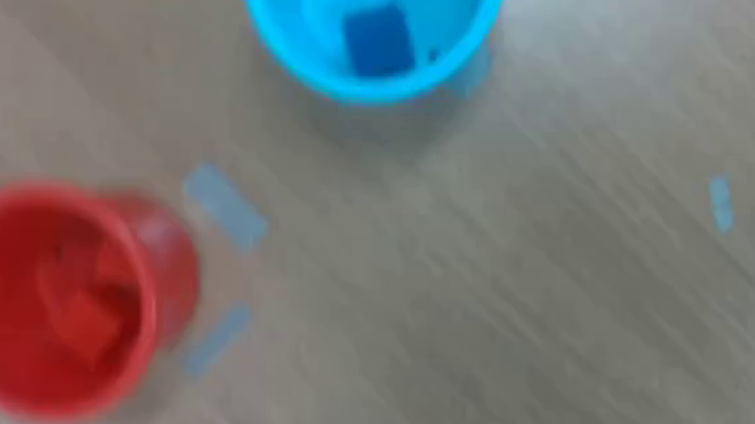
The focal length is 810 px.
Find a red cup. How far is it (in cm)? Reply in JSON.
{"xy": [92, 271], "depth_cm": 39.9}
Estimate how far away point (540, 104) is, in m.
0.372
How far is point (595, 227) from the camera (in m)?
0.376
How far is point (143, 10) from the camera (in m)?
0.385
